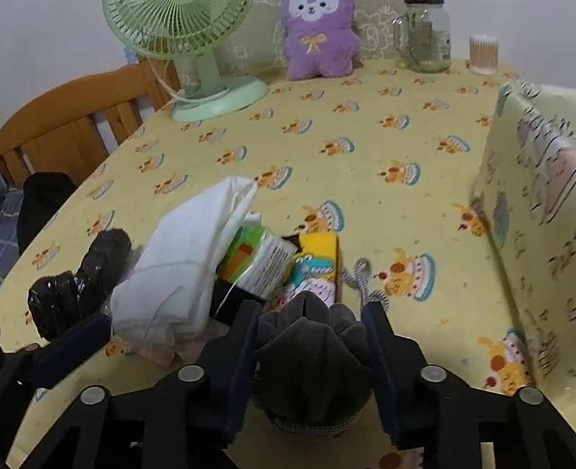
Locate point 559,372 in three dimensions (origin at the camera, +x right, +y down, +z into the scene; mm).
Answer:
(109, 58, 93)

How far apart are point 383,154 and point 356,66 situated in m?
0.358

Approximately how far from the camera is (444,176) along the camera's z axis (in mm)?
255

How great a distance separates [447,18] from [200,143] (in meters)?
0.452

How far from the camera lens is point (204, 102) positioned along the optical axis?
486 millimetres

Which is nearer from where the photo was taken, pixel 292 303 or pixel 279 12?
pixel 292 303

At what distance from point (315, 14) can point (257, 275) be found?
1.692 ft

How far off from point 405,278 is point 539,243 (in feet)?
0.281

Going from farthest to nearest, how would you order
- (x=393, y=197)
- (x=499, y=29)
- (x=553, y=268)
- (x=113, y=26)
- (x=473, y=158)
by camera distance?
(x=499, y=29) > (x=113, y=26) > (x=473, y=158) > (x=393, y=197) > (x=553, y=268)

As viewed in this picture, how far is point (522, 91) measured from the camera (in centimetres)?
14.4

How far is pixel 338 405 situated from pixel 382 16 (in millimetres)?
669

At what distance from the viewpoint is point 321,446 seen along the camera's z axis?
12.6 centimetres

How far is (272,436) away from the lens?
0.134m

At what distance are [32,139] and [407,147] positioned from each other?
1.098 meters

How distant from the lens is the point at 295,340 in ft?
0.319

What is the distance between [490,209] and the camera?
0.612ft

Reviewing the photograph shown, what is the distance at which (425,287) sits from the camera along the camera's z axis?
0.589 feet

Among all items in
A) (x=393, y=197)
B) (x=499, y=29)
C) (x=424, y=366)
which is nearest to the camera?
(x=424, y=366)

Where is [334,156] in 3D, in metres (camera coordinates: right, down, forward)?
(0.044, -0.076, 0.313)

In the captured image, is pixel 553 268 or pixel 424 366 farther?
pixel 553 268

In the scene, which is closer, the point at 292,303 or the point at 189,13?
the point at 292,303

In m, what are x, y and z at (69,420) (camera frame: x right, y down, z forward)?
(-0.052, 0.043, 0.056)

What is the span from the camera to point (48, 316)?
0.524 ft
